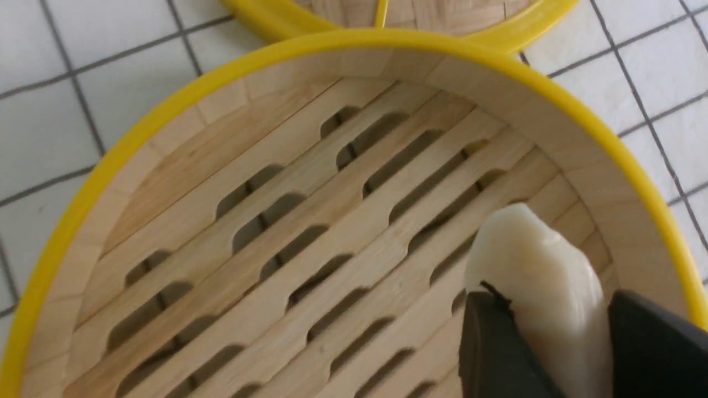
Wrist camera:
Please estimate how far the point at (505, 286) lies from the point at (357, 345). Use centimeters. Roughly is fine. Approximately 9 centimeters.
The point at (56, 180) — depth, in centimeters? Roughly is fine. 20 centimeters, roughly.
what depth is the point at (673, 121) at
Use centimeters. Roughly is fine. Its depth is about 25 centimeters.
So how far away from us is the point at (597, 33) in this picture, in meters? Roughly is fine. Depth: 0.25 meters.
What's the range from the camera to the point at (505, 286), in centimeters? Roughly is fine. That's 11 centimeters.
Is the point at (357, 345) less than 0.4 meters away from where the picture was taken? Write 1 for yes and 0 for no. 1
